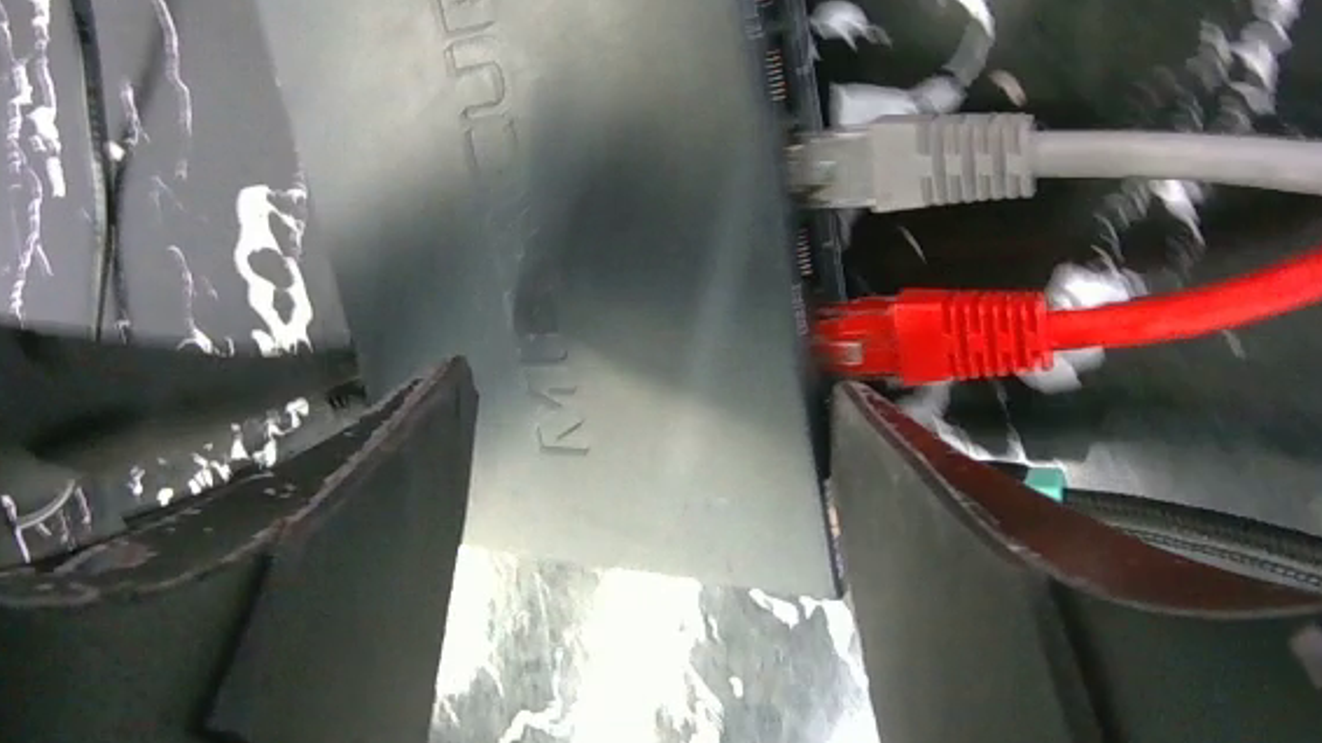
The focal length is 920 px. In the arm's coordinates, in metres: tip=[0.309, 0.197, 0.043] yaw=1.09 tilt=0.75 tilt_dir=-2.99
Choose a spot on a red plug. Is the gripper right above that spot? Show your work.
Red plug: at (935, 335)
Where the gripper would land: (663, 385)
Offset right in the image ≈ 0.044 m
Offset up in the image ≈ 0.016 m
Image right, in the arm's axes = (cos(yaw), sin(yaw)) = (cos(1.09), sin(1.09)) = (0.462, 0.887)
Image up, in the arm's axes = (-sin(yaw), cos(yaw)) = (-0.887, 0.462)
Move = offset right × image right + offset up × image up = 0.044 × (0.462, 0.887) + 0.016 × (-0.887, 0.462) = (0.006, 0.046) m
Goal = tip + move = (0.309, 0.197) + (0.006, 0.046) = (0.315, 0.243) m
Distance to move = √(0.006² + 0.046²) = 0.046 m
Lined up (within 0.02 m)? 0.046 ≥ 0.02, so no
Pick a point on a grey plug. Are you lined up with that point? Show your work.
Grey plug: at (923, 160)
Where the gripper would land: (663, 385)
Offset right in the image ≈ 0.039 m
Offset up in the image ≈ 0.040 m
Image right, in the arm's axes = (cos(yaw), sin(yaw)) = (cos(1.09), sin(1.09)) = (0.462, 0.887)
Image up, in the arm's axes = (-sin(yaw), cos(yaw)) = (-0.887, 0.462)
Move = offset right × image right + offset up × image up = 0.039 × (0.462, 0.887) + 0.040 × (-0.887, 0.462) = (-0.017, 0.053) m
Goal = tip + move = (0.309, 0.197) + (-0.017, 0.053) = (0.292, 0.250) m
Distance to move = √((-0.017)² + 0.053²) = 0.056 m
Lined up (within 0.02 m)? 0.056 ≥ 0.02, so no
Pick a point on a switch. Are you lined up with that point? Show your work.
Switch: at (529, 64)
Where the gripper would land: (663, 385)
Offset right in the image ≈ -0.023 m
Offset up in the image ≈ 0.053 m
Image right, in the arm's axes = (cos(yaw), sin(yaw)) = (cos(1.09), sin(1.09)) = (0.462, 0.887)
Image up, in the arm's axes = (-sin(yaw), cos(yaw)) = (-0.887, 0.462)
Move = offset right × image right + offset up × image up = -0.023 × (0.462, 0.887) + 0.053 × (-0.887, 0.462) = (-0.058, 0.004) m
Goal = tip + move = (0.309, 0.197) + (-0.058, 0.004) = (0.251, 0.201) m
Distance to move = √((-0.058)² + 0.004²) = 0.058 m
Lined up (within 0.02 m)? 0.058 ≥ 0.02, so no
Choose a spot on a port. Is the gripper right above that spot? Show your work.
Port: at (811, 335)
Where the gripper would land: (663, 385)
Offset right in the image ≈ 0.024 m
Offset up in the image ≈ 0.012 m
Image right, in the arm's axes = (cos(yaw), sin(yaw)) = (cos(1.09), sin(1.09)) = (0.462, 0.887)
Image up, in the arm's axes = (-sin(yaw), cos(yaw)) = (-0.887, 0.462)
Move = offset right × image right + offset up × image up = 0.024 × (0.462, 0.887) + 0.012 × (-0.887, 0.462) = (0.000, 0.027) m
Goal = tip + move = (0.309, 0.197) + (0.000, 0.027) = (0.309, 0.224) m
Distance to move = √(0.000² + 0.027²) = 0.027 m
Lined up (within 0.02 m)? 0.027 ≥ 0.02, so no
